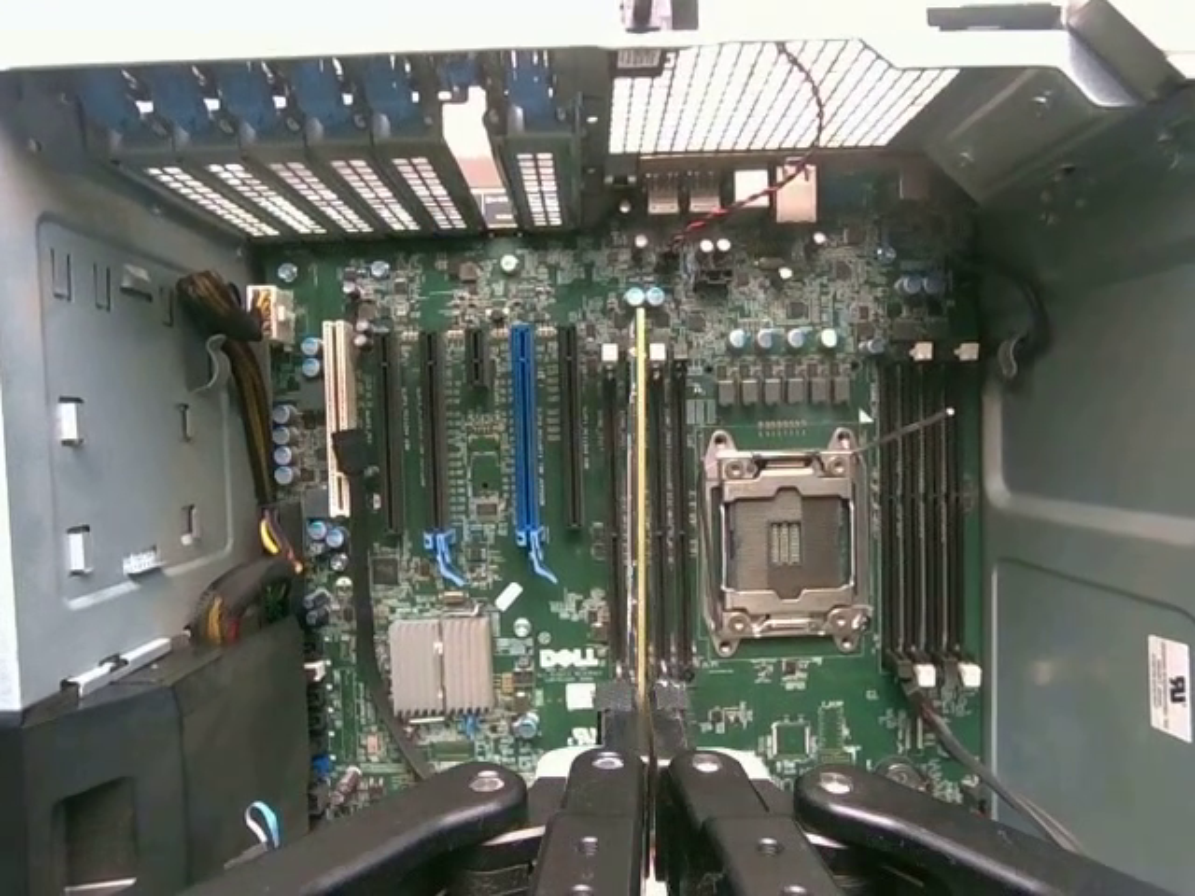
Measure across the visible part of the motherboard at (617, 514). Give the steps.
Physical size ≈ 30.6 cm
Edge pixels: (307, 539), (978, 487)
Size in pixels = √((978 - 307)² + (539 - 487)²) = 673 px
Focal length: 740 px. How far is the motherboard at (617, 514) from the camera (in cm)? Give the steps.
Depth = focal length · physical size / size in pixels = 740 · 30.6 / 673 = 33.6 cm
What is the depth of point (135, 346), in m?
0.248
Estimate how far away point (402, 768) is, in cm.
33.9
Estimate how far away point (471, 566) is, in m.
0.337
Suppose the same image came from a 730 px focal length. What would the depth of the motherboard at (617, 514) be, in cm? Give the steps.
Depth = focal length · physical size / size in pixels = 730 · 30.6 / 673 = 33.2 cm
